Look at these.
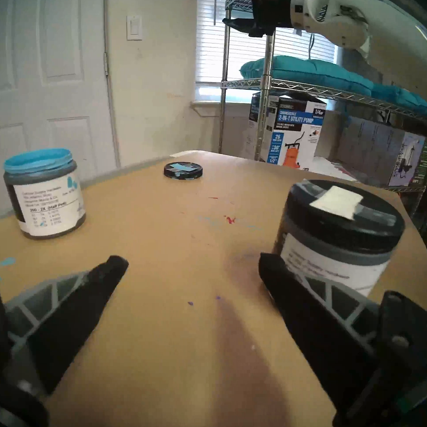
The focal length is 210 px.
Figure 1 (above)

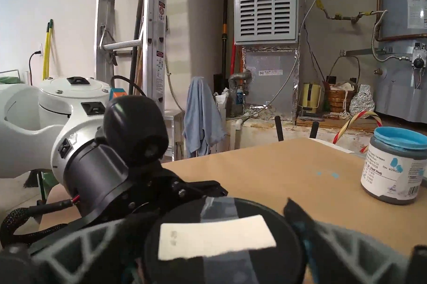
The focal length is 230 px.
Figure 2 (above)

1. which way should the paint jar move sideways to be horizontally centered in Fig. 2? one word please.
left
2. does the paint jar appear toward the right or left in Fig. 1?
left
